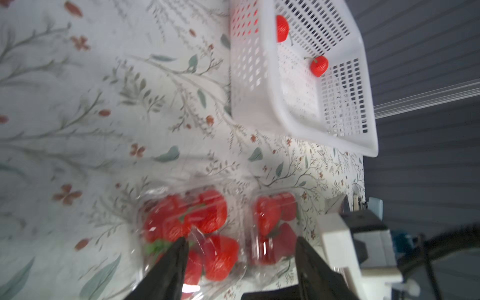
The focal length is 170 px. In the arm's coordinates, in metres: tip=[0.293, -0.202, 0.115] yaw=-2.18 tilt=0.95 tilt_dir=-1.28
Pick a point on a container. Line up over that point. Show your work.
Container: at (194, 209)
Where the gripper would land: (189, 227)
Gap right in the picture: about 0.004 m
Gap up in the picture: about 0.012 m
Picture right, in the arm's axes = (cos(yaw), sin(yaw)) = (cos(-2.18), sin(-2.18)) = (-0.572, -0.820)
Picture up, in the arm's axes = (-sin(yaw), cos(yaw)) = (0.820, -0.572)
Move = gap right * picture right + gap up * picture up = 0.004 * (-0.572, -0.820) + 0.012 * (0.820, -0.572) = (0.008, -0.010) m
Target = tip + move = (0.293, -0.202) + (0.008, -0.010) = (0.301, -0.212) m
Length of the move = sqrt(0.008^2 + (-0.010)^2) = 0.013 m
Lined up before moving (within 0.02 m)? 0.013 < 0.02, so yes
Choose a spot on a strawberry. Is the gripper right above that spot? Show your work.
Strawberry: at (282, 24)
Where the gripper would land: (189, 227)
Gap right in the picture: about 0.142 m
Gap up in the picture: about 0.287 m
Picture right, in the arm's axes = (cos(yaw), sin(yaw)) = (cos(-2.18), sin(-2.18)) = (-0.572, -0.820)
Picture up, in the arm's axes = (-sin(yaw), cos(yaw)) = (0.820, -0.572)
Move = gap right * picture right + gap up * picture up = 0.142 * (-0.572, -0.820) + 0.287 * (0.820, -0.572) = (0.154, -0.281) m
Target = tip + move = (0.293, -0.202) + (0.154, -0.281) = (0.447, -0.483) m
Length of the move = sqrt(0.154^2 + (-0.281)^2) = 0.320 m
Lined up (within 0.02 m)? 0.320 >= 0.02, so no
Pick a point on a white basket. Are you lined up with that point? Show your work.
White basket: at (329, 115)
Where the gripper would land: (189, 227)
Gap right in the picture: about 0.343 m
Gap up in the picture: about 0.195 m
Picture right, in the arm's axes = (cos(yaw), sin(yaw)) = (cos(-2.18), sin(-2.18)) = (-0.572, -0.820)
Picture up, in the arm's axes = (-sin(yaw), cos(yaw)) = (0.820, -0.572)
Move = gap right * picture right + gap up * picture up = 0.343 * (-0.572, -0.820) + 0.195 * (0.820, -0.572) = (-0.036, -0.393) m
Target = tip + move = (0.293, -0.202) + (-0.036, -0.393) = (0.257, -0.595) m
Length of the move = sqrt((-0.036)^2 + (-0.393)^2) = 0.395 m
Lined up (within 0.02 m)? 0.395 >= 0.02, so no
